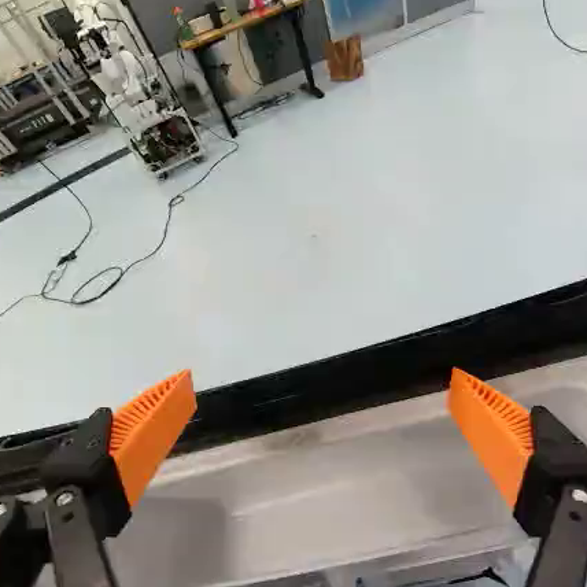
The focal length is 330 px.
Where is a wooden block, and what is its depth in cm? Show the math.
Location: (343, 55)
Endpoints: (327, 60), (361, 56)
Size in pixels = sqrt((361 - 327)^2 + (60 - 56)^2) = 34 px
Physical size: about 33.0 cm
Distance = focal length * physical size / size in pixels = 330 * 33.0 / 34 = 320.3 cm
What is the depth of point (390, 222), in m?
1.550
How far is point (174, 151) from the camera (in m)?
2.624
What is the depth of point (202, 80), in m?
2.992
